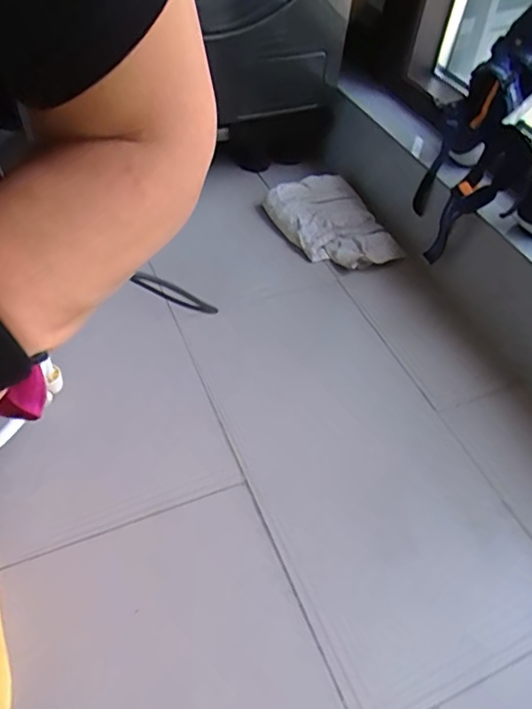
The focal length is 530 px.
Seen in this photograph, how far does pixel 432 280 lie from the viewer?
913 millimetres

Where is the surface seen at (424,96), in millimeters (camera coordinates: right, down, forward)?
(286, -467, 956)

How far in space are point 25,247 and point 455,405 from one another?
0.685m

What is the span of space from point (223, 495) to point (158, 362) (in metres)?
0.224

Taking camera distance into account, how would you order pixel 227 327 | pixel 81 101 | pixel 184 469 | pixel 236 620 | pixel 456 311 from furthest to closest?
pixel 227 327, pixel 456 311, pixel 184 469, pixel 236 620, pixel 81 101

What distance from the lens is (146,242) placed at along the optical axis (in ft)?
0.847

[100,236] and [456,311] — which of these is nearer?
[100,236]

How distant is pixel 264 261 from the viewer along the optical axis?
1005 millimetres

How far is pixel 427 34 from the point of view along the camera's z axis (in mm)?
1038

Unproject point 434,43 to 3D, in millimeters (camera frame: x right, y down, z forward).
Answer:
(329, -609, 1037)

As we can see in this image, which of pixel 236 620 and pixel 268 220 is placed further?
pixel 268 220

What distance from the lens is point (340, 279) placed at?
0.939 m

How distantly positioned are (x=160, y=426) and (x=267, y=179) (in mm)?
624

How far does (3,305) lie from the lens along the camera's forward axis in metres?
0.232

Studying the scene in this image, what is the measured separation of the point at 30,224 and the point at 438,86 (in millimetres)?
1002

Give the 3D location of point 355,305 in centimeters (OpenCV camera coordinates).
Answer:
(15.3, -8.5, 91.2)

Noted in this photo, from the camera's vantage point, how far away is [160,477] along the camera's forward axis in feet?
2.204

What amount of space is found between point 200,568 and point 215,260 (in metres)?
0.597

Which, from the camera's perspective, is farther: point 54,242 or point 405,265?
point 405,265

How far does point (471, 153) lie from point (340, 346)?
14.75 inches

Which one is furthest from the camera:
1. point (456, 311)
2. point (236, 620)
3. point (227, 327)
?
point (227, 327)

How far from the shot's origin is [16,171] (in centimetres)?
23.8

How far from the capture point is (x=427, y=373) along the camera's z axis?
2.672 ft
